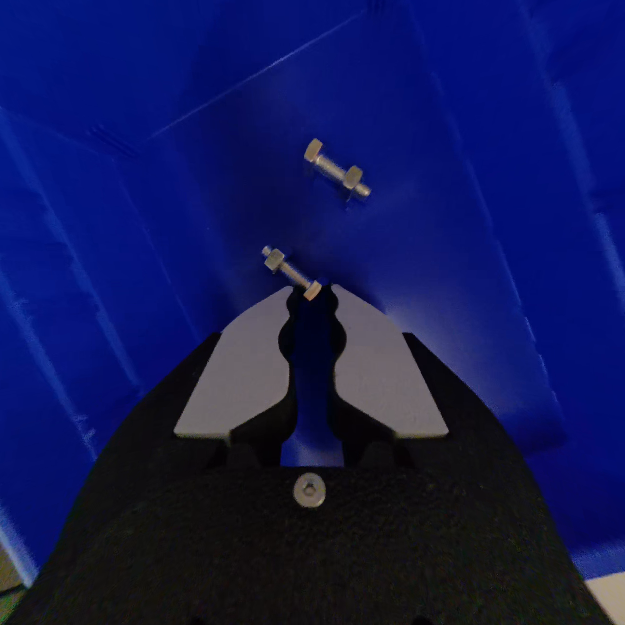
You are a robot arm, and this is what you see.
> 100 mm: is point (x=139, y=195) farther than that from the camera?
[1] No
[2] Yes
[2]
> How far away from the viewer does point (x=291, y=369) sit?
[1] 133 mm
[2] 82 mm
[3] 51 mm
[2]
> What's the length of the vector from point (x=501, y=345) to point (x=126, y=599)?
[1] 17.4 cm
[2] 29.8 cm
[1]
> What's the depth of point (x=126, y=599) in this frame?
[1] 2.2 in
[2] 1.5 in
[2]
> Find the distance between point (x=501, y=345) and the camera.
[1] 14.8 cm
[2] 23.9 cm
[1]
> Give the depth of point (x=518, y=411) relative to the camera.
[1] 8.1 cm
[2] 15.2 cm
[2]
